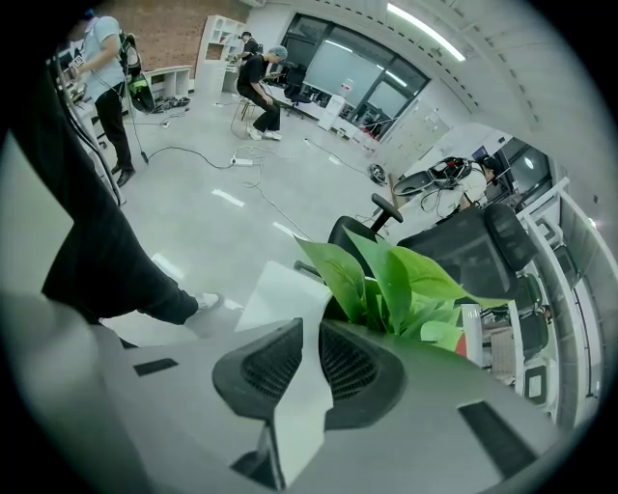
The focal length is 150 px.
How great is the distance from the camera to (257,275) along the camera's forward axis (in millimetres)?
933

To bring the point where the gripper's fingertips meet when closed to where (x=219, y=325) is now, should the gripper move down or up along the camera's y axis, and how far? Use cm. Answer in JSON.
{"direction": "down", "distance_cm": 38.8}

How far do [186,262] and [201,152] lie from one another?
1.292m

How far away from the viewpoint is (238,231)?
102.0 cm

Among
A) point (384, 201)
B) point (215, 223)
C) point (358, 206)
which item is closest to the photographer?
point (384, 201)

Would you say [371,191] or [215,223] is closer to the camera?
[215,223]

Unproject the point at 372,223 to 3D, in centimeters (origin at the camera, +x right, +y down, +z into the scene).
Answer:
(79.6, -32.9, 179.9)

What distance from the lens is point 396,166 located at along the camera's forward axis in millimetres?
3041

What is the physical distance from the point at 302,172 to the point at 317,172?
0.242m

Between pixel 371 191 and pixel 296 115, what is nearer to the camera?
pixel 371 191

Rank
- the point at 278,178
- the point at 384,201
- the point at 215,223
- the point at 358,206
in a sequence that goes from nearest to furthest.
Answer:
1. the point at 384,201
2. the point at 215,223
3. the point at 278,178
4. the point at 358,206

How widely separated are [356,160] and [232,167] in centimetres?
246.4

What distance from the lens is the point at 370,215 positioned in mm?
1877

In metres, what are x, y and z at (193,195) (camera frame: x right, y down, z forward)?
(-0.974, -0.444, 0.983)

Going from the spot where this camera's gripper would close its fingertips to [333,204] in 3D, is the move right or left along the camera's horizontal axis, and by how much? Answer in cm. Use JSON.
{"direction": "right", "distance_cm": 27.0}

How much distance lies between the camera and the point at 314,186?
1643mm

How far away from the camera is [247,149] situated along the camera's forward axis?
1.504 m

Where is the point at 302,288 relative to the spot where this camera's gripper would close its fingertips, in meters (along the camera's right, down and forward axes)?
(-0.005, 0.004, 0.097)

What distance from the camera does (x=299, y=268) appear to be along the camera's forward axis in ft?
3.493

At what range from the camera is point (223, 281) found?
0.823 meters

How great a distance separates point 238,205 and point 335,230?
83.8 cm

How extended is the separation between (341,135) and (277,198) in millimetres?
3082

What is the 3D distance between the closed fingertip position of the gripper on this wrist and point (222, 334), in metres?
0.873

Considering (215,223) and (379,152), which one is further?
(379,152)

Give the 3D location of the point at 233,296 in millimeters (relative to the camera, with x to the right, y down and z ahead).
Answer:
(-475, 294, 808)

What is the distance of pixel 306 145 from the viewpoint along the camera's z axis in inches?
83.71

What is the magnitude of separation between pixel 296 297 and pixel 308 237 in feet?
3.538
